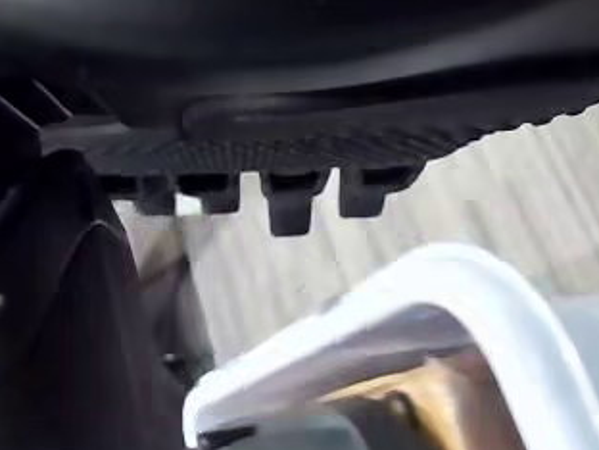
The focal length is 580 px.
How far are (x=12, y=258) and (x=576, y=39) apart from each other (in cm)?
5.5

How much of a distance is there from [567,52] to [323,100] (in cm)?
2.2

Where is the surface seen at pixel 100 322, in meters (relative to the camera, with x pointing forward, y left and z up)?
(0.060, 0.022, -0.011)

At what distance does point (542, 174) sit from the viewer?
861 millimetres

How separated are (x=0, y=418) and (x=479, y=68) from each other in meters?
0.056

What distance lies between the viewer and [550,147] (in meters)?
0.854

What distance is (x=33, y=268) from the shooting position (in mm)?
51

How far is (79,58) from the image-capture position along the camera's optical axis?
0.051m

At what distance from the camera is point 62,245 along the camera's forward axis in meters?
0.056

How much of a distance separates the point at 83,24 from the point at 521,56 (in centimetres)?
4.0

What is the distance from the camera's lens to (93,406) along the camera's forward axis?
57 mm

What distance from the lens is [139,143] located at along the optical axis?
0.223ft

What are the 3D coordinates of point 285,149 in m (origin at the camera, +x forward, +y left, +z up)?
(0.075, 0.002, 0.009)

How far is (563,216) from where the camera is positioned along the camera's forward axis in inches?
32.79

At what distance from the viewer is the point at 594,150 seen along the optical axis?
813 millimetres

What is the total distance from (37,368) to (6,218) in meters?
0.014

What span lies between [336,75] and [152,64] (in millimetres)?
17

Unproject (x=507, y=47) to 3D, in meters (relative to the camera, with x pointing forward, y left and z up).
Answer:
(0.058, -0.018, 0.016)
